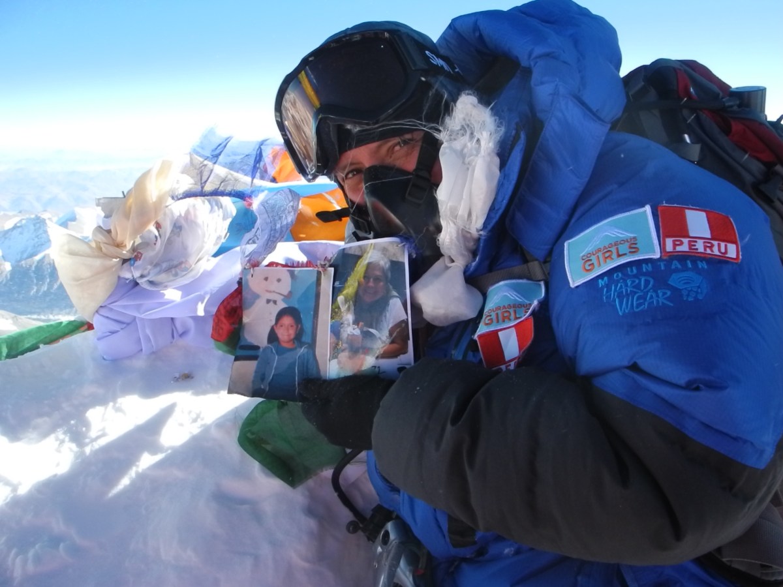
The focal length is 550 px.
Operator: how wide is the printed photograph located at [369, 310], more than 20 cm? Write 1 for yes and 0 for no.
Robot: 0
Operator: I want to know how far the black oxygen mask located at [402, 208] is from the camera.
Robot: 69.7 cm
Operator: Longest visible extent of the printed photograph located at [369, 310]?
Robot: 16.0 cm
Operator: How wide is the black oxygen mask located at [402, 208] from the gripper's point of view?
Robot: 9.7 cm
